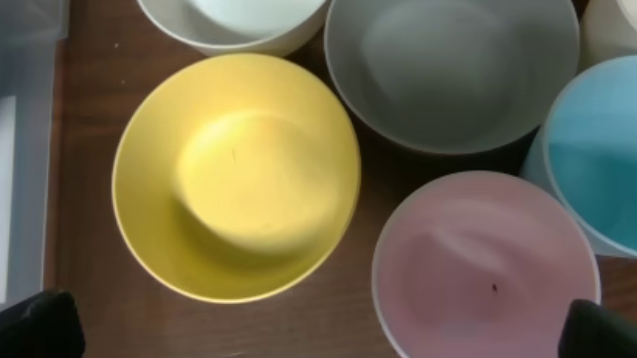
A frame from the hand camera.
How far is it from pixel (x=103, y=234) over to pixel (x=233, y=276)? I need it in m. Tell me briefly.

Going straight from pixel (x=103, y=234) to pixel (x=233, y=276) covers 0.084 meters.

What's the z-distance of pixel (x=120, y=276) from the camera? I need it in m. Tell me briefly.

The camera sees pixel (x=120, y=276) at a depth of 0.275 meters.

What depth would a depth sensor at the camera report for pixel (x=103, y=234)? I need it in m. Tell me briefly.

Pixel (x=103, y=234) appears at a camera distance of 0.282 meters.

Depth estimate for pixel (x=126, y=295), please. I need it in m. Tell me briefly.

The estimated depth of pixel (x=126, y=295) from the camera is 0.273 meters.

Is the gap between the camera and pixel (x=233, y=276) smaller than 0.5 meters? True or false?

True

What's the camera's distance to pixel (x=59, y=211)? I need it in m. Tell me briefly.

Pixel (x=59, y=211) appears at a camera distance of 0.288 meters.

